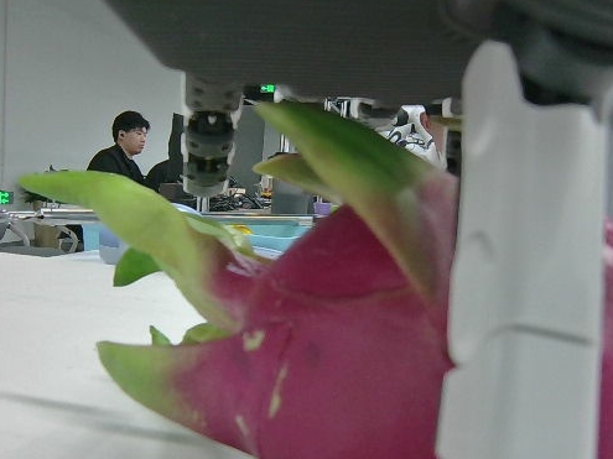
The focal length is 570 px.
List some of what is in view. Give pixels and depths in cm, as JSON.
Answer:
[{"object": "fruit", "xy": [334, 402], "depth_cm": 10.1}]

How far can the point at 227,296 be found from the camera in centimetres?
14.2

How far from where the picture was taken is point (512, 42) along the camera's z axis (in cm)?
6.8

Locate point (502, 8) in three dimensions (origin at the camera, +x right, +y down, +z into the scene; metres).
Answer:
(0.023, -0.026, 0.067)

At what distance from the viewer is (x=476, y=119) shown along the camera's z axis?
0.070m

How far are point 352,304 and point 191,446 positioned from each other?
0.122 metres

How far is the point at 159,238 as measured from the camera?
0.515ft

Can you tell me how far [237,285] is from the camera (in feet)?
0.465

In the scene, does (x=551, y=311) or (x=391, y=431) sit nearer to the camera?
(x=551, y=311)

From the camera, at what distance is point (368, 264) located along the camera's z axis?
0.106 metres

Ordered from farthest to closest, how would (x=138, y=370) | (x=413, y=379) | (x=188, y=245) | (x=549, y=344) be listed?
(x=188, y=245)
(x=138, y=370)
(x=413, y=379)
(x=549, y=344)

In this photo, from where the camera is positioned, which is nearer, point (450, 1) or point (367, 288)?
point (450, 1)

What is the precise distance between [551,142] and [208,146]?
0.359 feet

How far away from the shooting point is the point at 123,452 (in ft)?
0.627

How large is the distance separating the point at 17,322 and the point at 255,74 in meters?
0.313

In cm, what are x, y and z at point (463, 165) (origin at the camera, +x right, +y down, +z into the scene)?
(2.0, -0.8, 7.2)

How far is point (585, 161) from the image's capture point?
6.4cm

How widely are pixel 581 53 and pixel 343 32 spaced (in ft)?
0.105
